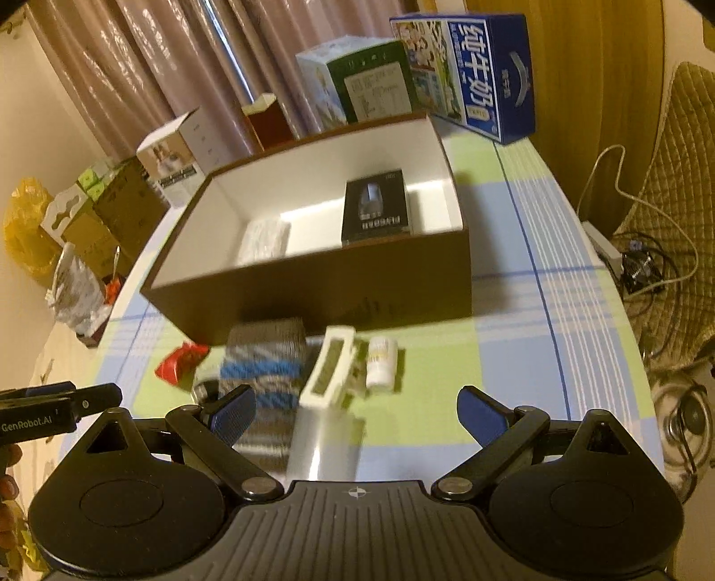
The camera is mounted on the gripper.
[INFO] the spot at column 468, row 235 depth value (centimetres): 23
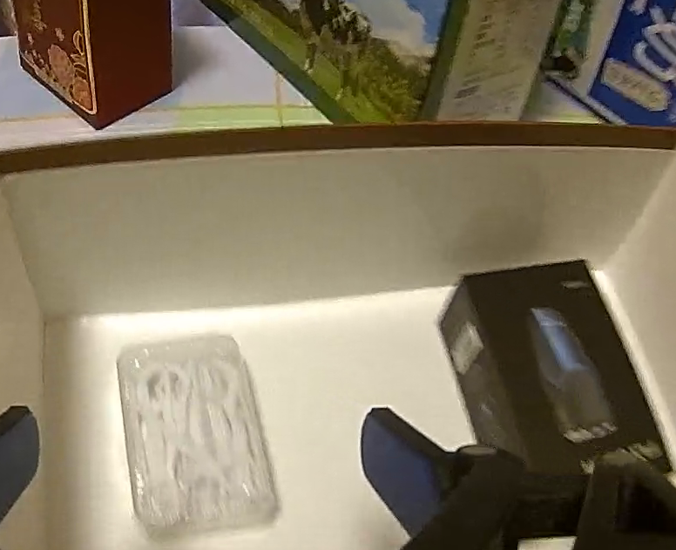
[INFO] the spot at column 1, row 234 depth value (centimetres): 23
